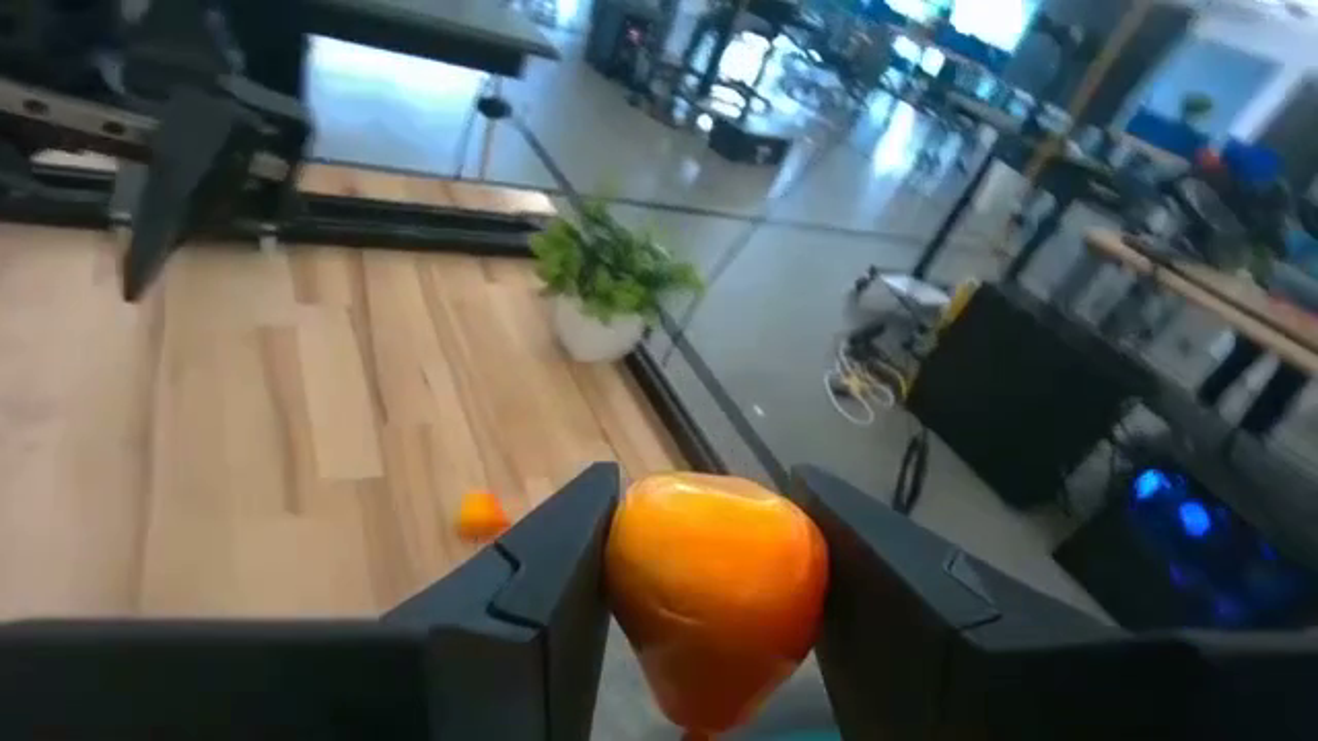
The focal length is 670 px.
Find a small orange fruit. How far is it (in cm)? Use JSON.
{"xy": [715, 552], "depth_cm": 8.3}
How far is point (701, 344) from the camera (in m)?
2.540
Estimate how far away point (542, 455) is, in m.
0.544
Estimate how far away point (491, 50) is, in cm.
100.9
